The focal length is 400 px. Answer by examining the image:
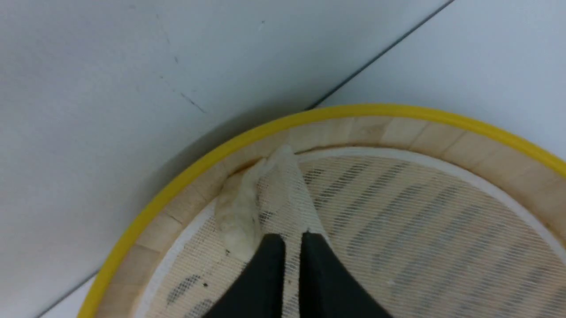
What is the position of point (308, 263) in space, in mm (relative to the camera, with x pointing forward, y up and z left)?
(96, -24, -6)

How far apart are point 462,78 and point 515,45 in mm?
51

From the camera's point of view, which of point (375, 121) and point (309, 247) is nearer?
point (309, 247)

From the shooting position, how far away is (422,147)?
9.57 inches

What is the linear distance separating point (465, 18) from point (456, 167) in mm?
120

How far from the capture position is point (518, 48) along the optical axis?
27.8 cm

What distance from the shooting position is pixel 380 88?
0.263 m

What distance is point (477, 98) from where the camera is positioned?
26.2cm

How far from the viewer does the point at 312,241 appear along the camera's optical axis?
0.107 metres

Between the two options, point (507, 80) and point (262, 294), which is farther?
point (507, 80)

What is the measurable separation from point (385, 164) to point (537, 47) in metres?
0.149

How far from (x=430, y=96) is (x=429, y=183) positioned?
6.4 cm

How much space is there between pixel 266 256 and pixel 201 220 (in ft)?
0.426

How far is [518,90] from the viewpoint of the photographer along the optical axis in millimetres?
266

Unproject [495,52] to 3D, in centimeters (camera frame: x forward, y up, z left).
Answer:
(27.6, 7.7, -14.5)

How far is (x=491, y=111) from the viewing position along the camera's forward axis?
0.259 metres

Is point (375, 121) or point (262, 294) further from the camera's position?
point (375, 121)

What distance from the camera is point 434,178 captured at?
232mm

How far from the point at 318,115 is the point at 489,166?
111 mm

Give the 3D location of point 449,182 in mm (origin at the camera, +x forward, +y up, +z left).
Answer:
(232, -11, -95)

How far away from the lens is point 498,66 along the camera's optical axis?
0.272m
